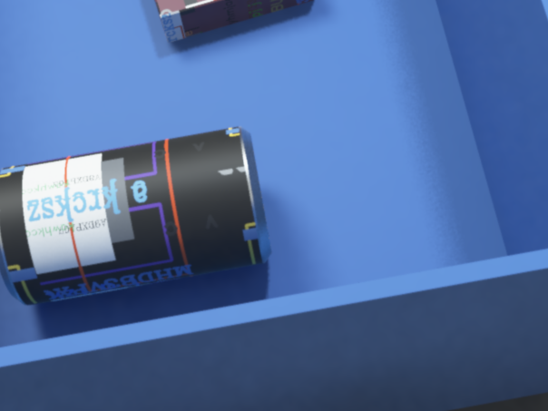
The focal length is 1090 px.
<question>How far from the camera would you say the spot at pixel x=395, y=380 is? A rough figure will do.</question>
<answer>approximately 17 inches</answer>
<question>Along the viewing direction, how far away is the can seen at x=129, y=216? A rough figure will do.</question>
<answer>approximately 19 inches</answer>
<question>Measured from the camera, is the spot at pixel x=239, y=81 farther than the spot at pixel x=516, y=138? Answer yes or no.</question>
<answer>yes</answer>
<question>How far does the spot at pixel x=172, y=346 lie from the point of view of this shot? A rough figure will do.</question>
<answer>approximately 14 inches</answer>
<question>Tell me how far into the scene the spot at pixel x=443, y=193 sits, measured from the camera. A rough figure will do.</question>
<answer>approximately 22 inches</answer>
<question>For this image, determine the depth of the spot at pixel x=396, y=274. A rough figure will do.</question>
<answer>approximately 21 inches</answer>
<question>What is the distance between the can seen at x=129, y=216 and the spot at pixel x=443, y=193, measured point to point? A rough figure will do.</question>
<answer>approximately 6 inches</answer>
